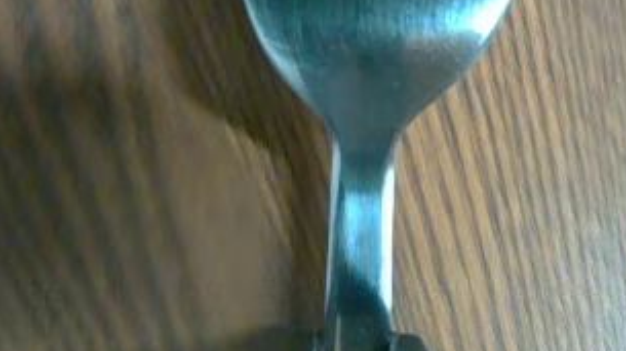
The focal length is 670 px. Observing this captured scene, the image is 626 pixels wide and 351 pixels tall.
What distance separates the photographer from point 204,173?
90 mm

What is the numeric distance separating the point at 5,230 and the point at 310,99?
0.048 meters

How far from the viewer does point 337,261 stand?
8.2 cm

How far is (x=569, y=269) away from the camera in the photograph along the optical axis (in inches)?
3.90

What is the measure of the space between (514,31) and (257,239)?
0.045 metres

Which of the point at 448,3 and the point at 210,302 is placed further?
the point at 210,302

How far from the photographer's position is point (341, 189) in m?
0.080

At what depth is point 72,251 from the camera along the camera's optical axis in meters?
0.095

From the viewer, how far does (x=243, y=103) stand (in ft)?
0.282

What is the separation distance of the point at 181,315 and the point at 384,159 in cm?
4.2

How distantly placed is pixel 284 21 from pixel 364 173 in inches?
0.80

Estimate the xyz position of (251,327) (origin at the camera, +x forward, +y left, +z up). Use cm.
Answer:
(10.1, 0.9, -2.2)

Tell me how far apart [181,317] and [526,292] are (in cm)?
5.1

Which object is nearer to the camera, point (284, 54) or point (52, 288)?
point (284, 54)

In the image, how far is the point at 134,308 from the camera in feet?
0.326

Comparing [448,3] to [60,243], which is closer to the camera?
[448,3]

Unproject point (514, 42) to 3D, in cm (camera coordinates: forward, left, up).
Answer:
(8.3, -2.6, 1.7)

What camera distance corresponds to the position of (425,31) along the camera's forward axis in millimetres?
69

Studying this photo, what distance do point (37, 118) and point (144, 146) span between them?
0.045ft

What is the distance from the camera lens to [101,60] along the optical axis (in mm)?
83

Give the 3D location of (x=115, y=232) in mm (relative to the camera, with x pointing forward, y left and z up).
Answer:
(94, 27, -8)
